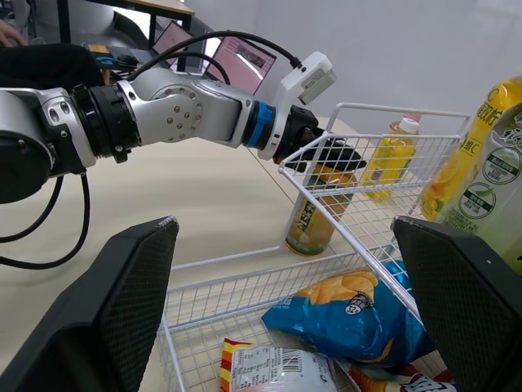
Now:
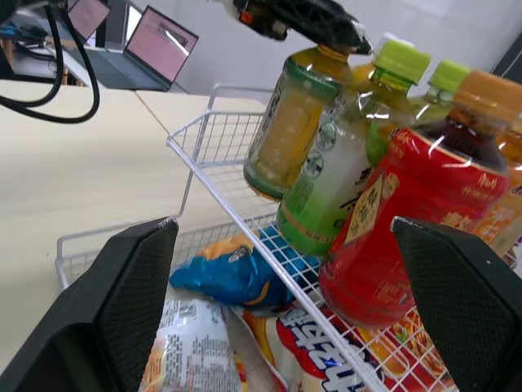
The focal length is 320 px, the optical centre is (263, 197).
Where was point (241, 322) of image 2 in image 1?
[349, 381]
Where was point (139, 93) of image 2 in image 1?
hidden
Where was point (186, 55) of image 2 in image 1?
[260, 78]
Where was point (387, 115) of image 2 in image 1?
out of view
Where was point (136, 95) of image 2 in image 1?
hidden
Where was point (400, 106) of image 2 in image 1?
out of view
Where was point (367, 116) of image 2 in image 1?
out of view
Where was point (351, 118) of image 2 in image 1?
out of view
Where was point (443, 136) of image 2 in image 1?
out of view
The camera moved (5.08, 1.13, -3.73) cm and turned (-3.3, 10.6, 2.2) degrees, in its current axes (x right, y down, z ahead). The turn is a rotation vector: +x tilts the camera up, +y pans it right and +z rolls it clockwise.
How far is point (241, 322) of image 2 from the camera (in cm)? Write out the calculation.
In image 1: (349, 381)
Lens distortion: small
Without the rotation = (349, 381) rotated by (3.3, -10.6, -2.2) degrees = (292, 350)
Disparity in x = 292 − 241 = 51 px
Pixels from centre = 292 − 263 = 29 px
Depth = (focal length × move right − pixels from centre × move ahead) ÷ disparity = (320 × 5.08 − 29 × (-3.73)) ÷ 51 = (1625.6 − (-108.17)) ÷ 51 = 1733.77 ÷ 51 = 34.0 cm
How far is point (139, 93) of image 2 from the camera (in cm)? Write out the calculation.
In image 1: hidden, so can't triangulate
Depth ≈ 75.3 cm
